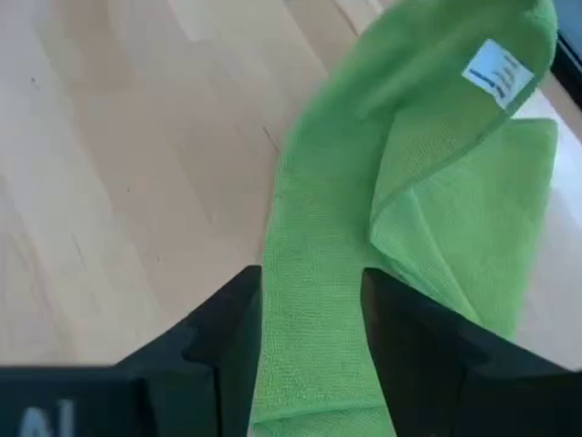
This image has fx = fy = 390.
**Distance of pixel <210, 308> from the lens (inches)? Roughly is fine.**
3

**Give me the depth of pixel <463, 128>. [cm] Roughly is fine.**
22

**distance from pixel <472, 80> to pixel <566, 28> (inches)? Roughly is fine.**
11

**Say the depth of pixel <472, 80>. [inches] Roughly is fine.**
8

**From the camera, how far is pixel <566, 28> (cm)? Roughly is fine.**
40

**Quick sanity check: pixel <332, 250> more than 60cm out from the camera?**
Nope.

